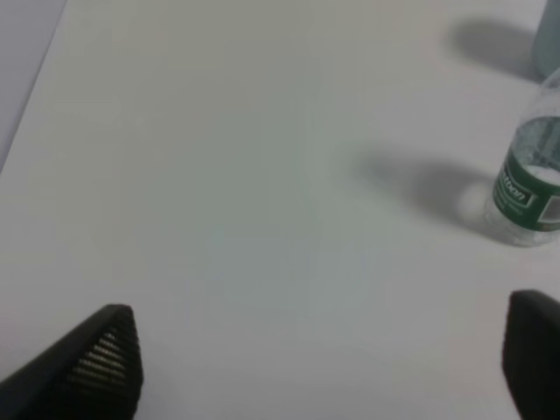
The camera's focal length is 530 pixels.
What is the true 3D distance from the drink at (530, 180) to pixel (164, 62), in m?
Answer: 0.378 m
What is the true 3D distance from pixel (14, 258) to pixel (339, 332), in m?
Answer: 0.251 m
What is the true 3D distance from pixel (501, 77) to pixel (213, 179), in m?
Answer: 0.284 m
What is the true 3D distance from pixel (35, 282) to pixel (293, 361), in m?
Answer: 0.200 m
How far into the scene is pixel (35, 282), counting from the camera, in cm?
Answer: 39.2 cm
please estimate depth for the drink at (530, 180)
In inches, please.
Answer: 13.0 in
